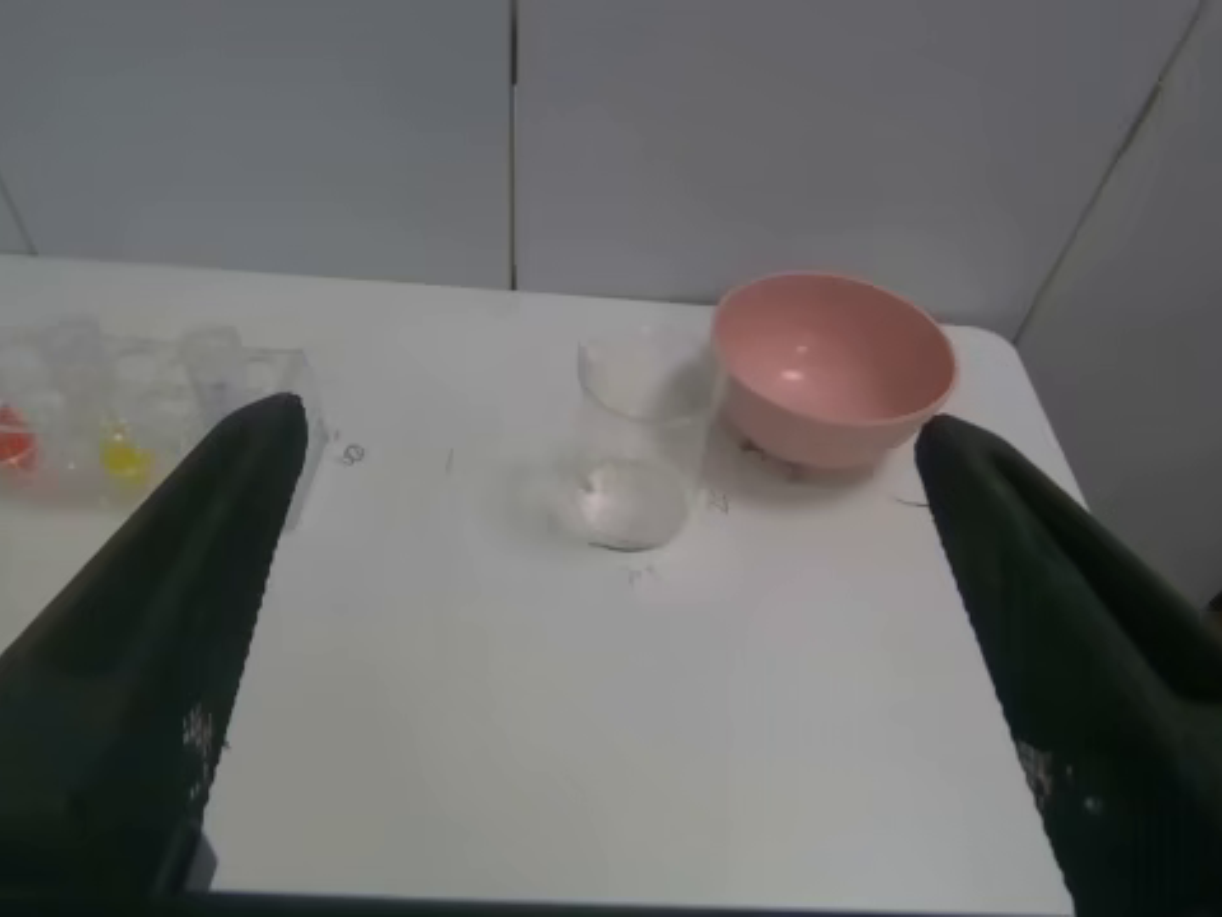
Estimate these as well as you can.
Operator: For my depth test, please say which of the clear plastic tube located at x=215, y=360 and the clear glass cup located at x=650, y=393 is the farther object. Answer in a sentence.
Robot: Between the clear glass cup located at x=650, y=393 and the clear plastic tube located at x=215, y=360, the one that lies farther from the camera is the clear glass cup.
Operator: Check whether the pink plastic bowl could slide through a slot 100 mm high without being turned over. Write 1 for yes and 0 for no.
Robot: 1
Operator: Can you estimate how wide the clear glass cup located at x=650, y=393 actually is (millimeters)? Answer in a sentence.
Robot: The clear glass cup located at x=650, y=393 measures 69 mm across.
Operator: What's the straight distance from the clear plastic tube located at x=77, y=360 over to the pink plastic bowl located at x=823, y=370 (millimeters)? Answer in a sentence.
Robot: As the crow flies, the clear plastic tube located at x=77, y=360 to the pink plastic bowl located at x=823, y=370 is 456 mm.
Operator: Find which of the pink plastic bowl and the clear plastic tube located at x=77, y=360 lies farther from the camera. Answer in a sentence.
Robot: Ranking the pink plastic bowl and the clear plastic tube located at x=77, y=360 by depth, the farther comes out as the pink plastic bowl.
